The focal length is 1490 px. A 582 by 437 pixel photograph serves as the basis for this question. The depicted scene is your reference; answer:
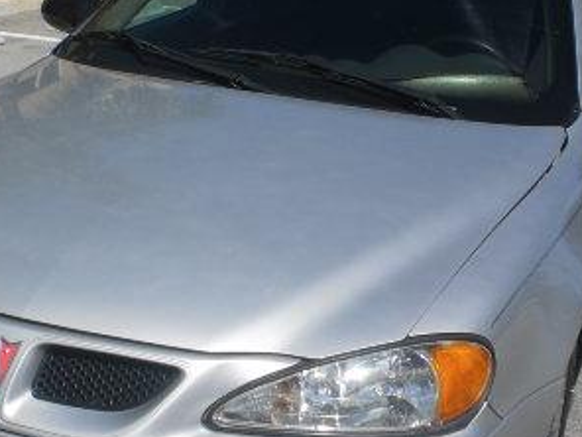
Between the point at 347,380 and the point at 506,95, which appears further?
the point at 506,95

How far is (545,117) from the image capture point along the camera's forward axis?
166 inches

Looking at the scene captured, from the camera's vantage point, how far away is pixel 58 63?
465 centimetres

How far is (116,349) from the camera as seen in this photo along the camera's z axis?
2972mm

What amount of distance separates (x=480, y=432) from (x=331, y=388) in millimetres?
345

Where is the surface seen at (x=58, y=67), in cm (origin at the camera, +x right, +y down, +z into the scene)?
(-72, -46, 460)

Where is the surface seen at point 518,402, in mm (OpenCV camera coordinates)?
(494, 400, 3251)

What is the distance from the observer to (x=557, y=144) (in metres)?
4.07

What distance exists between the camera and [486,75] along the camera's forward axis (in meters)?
4.43

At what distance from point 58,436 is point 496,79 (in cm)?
201

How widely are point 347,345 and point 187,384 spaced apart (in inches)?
13.3

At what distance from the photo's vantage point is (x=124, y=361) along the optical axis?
9.80 feet

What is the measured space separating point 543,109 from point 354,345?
58.2 inches

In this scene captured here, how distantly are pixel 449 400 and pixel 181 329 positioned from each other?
1.87 ft

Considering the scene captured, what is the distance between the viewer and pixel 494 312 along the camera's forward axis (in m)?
3.21

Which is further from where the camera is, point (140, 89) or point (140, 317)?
point (140, 89)

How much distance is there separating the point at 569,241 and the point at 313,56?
1.08 m

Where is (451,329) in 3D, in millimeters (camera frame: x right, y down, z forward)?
(334, 231, 3110)

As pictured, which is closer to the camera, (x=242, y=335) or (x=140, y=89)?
(x=242, y=335)

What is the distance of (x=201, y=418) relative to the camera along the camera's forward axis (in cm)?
293

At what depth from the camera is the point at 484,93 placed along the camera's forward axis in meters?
4.35
